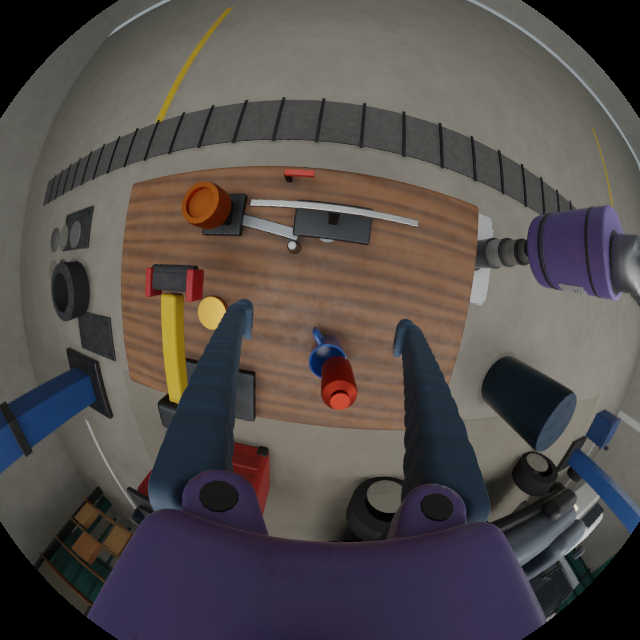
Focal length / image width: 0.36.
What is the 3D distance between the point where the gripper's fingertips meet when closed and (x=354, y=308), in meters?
0.314

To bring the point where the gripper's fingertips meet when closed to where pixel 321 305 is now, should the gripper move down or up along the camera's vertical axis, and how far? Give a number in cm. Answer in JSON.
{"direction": "up", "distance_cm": 4.6}

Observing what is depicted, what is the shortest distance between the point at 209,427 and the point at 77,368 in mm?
3284

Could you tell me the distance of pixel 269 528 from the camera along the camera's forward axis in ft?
6.699

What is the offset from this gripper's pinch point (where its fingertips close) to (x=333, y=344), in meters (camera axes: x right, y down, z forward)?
(0.025, 0.049, 0.224)

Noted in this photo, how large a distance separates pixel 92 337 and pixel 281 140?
255.6 centimetres

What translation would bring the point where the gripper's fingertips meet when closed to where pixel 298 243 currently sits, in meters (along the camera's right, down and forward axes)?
(-0.061, -0.203, 0.255)

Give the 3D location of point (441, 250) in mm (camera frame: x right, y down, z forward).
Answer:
(343, -196, 561)

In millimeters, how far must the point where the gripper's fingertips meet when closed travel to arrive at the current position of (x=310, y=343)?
330

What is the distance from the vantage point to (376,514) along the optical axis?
1365 millimetres

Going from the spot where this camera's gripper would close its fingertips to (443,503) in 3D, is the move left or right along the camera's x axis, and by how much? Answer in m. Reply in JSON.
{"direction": "right", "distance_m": 0.025}

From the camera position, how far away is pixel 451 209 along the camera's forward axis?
20.99 inches

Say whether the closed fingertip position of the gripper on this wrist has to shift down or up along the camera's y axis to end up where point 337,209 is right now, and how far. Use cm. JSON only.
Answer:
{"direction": "up", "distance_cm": 23.2}

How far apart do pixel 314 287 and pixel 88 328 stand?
258.9 centimetres

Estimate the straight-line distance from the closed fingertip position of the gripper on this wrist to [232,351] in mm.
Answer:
178

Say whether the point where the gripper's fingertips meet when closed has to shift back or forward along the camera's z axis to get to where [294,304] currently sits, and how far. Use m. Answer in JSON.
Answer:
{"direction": "forward", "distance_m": 0.301}

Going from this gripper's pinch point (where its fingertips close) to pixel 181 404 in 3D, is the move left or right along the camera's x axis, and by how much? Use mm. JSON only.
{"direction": "left", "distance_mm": 60}

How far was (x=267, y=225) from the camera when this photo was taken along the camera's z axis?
0.551 meters

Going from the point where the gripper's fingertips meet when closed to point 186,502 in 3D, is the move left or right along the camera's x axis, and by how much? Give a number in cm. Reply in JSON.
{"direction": "left", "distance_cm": 3.6}

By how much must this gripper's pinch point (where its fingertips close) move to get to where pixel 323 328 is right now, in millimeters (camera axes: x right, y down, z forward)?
(3, 15, 313)
